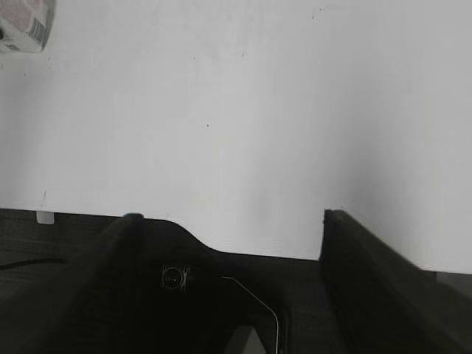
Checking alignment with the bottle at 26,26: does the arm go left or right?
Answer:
left
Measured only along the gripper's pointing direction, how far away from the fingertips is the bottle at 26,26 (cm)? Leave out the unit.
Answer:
28.8
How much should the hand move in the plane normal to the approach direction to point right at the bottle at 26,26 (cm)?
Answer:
19.8 left and 4.7 up
